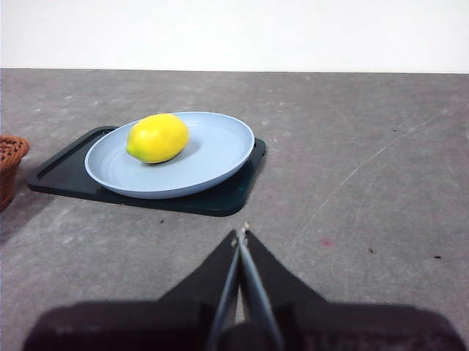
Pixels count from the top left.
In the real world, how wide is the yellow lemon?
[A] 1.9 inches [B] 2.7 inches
[B] 2.7 inches
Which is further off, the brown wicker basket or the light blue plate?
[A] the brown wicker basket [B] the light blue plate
[B] the light blue plate
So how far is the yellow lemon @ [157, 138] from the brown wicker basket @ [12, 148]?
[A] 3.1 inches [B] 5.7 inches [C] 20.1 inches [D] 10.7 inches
[B] 5.7 inches
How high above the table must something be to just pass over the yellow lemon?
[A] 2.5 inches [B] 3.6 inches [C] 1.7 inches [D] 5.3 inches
[A] 2.5 inches
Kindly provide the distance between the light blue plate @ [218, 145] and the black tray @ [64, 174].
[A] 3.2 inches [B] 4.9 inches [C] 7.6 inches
[C] 7.6 inches
